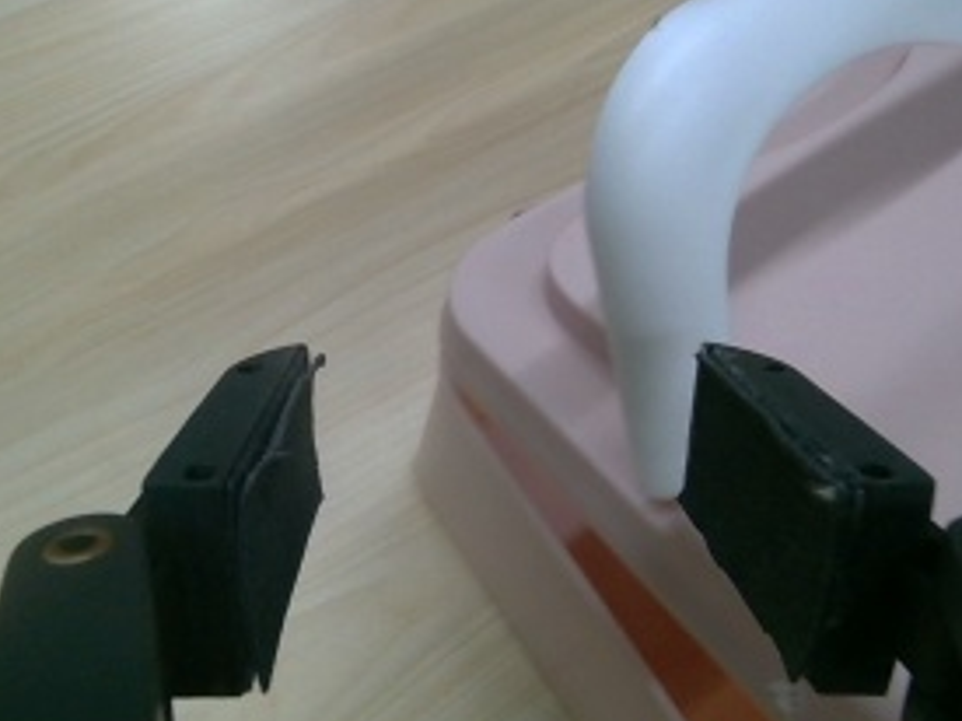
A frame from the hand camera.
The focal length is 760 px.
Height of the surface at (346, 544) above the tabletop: 0.0 centimeters
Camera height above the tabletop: 30.7 centimeters
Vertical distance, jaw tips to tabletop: 20.0 centimeters
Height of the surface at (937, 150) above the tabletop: 15.6 centimeters
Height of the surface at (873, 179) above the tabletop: 15.6 centimeters
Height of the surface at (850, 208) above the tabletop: 15.6 centimeters
